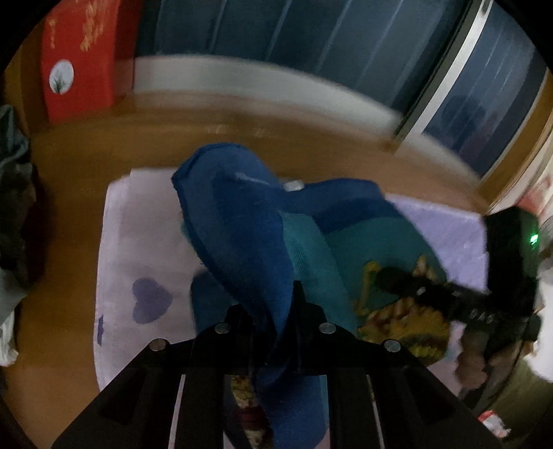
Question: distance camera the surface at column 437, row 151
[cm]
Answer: 43.2

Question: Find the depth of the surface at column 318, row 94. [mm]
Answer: 322

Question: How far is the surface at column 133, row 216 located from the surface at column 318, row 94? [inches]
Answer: 13.9

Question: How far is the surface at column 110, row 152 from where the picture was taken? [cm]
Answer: 19.0

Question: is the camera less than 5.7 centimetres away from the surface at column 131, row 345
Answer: No.

